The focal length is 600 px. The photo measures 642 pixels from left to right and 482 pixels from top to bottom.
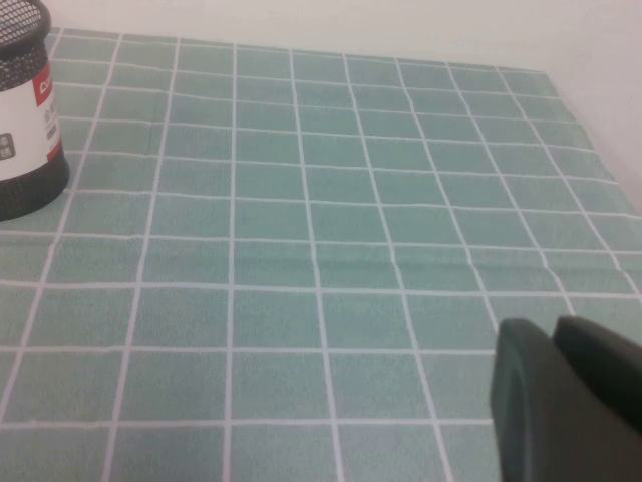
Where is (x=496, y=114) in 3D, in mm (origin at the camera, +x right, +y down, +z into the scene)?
(187, -135, 618)

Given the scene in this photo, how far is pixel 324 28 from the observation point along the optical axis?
0.636 m

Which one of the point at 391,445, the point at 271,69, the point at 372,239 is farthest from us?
the point at 271,69

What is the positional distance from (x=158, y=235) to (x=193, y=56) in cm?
27.0

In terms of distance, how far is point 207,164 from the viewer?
1.557 ft

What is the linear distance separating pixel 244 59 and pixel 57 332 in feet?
1.232

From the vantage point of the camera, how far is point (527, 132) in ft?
1.970

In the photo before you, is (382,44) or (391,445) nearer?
(391,445)

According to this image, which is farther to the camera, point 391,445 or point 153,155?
point 153,155

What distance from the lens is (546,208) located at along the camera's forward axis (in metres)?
0.502

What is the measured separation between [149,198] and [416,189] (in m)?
0.211

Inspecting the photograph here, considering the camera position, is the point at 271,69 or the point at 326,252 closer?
the point at 326,252

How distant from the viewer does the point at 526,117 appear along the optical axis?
0.621 metres

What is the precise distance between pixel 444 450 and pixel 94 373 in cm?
18.9

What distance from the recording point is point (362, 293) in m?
0.394

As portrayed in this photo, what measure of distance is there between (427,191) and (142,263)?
237 mm

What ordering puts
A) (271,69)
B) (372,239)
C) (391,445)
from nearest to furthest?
1. (391,445)
2. (372,239)
3. (271,69)

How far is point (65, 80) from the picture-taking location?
53.4 cm

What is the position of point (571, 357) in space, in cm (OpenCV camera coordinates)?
(4.2, 1.8, 9.8)

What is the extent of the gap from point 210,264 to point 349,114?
0.245m

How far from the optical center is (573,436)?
0.074 m

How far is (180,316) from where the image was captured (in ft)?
1.168

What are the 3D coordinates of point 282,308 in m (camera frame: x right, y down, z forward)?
(-0.019, 0.038, 0.373)
